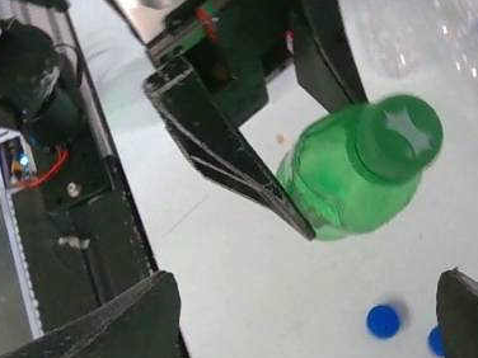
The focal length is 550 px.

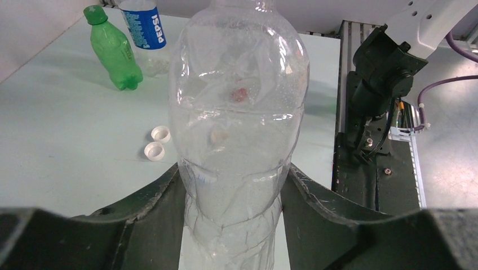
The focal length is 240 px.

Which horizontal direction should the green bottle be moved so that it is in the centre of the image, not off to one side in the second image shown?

right

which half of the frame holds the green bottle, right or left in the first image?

right

